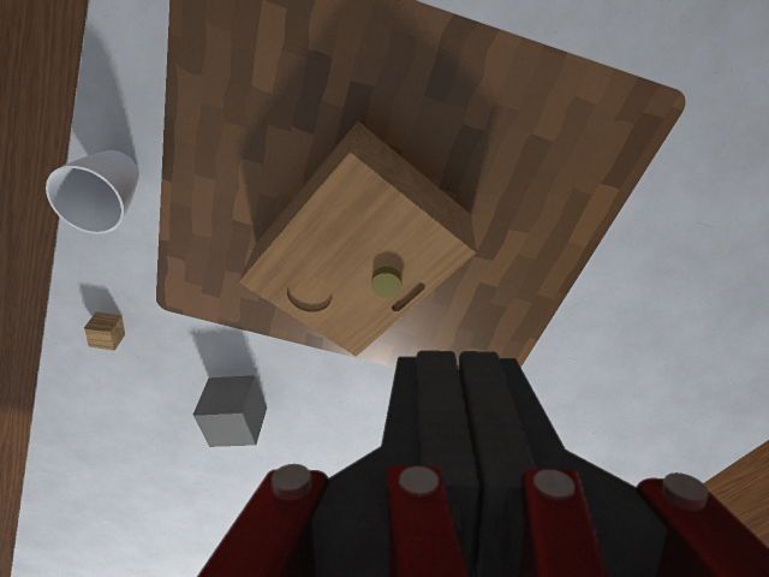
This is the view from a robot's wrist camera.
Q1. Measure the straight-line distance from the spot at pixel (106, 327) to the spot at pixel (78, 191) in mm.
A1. 173 mm

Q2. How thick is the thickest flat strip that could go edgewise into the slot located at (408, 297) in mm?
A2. 9 mm

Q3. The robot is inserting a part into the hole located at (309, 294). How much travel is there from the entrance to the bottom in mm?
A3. 4 mm

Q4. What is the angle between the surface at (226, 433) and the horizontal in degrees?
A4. 0°

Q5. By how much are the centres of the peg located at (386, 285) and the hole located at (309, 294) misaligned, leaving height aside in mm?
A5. 74 mm

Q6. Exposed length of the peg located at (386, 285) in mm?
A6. 10 mm

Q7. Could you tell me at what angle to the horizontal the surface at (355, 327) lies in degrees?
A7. 0°

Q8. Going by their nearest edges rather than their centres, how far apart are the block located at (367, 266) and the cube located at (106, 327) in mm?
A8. 197 mm

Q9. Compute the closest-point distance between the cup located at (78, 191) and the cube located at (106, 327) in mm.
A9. 156 mm

